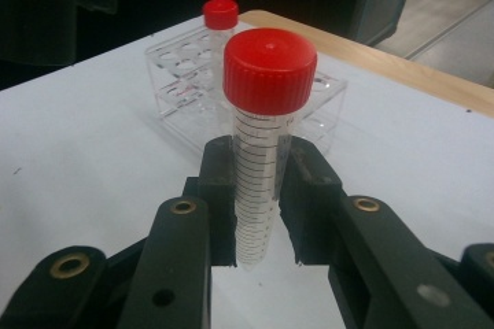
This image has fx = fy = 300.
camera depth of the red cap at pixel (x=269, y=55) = 6.3 centimeters.
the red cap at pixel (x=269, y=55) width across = 1.9 centimeters.
